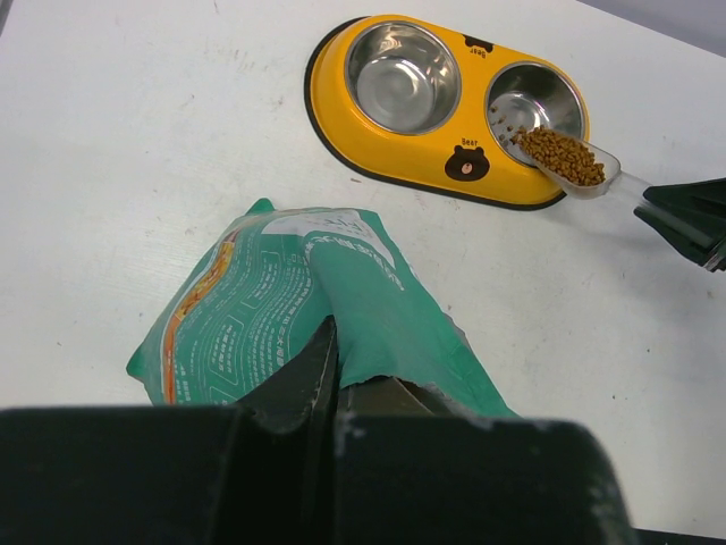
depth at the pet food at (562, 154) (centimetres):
50.5
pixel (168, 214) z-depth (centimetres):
46.9
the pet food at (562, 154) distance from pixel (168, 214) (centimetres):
44.0
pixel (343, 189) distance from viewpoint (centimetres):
51.7
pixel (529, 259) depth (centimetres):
56.1
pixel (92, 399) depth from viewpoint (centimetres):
43.0
